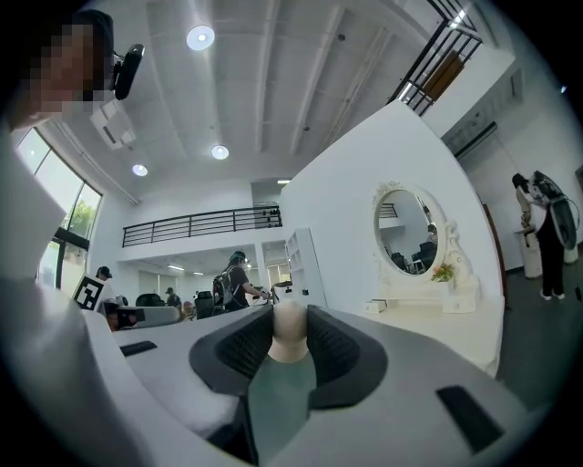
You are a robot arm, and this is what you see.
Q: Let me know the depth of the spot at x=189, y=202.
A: Around 4.24 m.
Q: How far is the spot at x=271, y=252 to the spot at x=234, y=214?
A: Around 1.82 m.
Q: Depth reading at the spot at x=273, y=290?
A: Around 3.28 m.
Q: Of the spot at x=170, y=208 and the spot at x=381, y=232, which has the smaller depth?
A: The spot at x=381, y=232.
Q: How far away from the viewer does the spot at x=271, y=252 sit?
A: Around 4.70 m.
